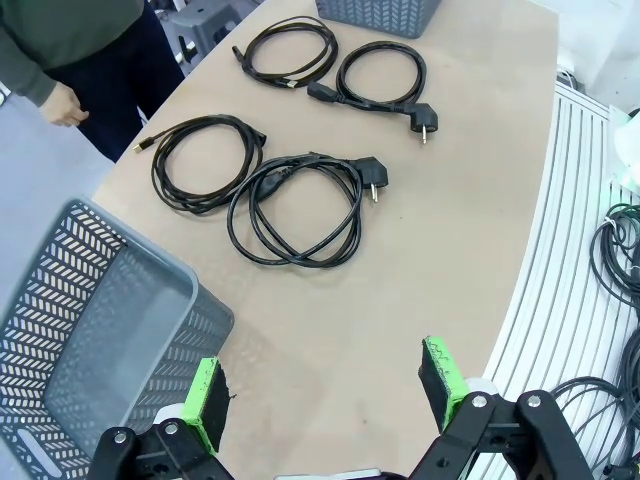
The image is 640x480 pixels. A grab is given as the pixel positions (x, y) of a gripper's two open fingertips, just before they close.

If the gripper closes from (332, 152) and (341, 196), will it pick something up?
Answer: No

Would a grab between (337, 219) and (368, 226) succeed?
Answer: Yes

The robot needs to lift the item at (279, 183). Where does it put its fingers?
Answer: [[246, 230], [279, 220]]

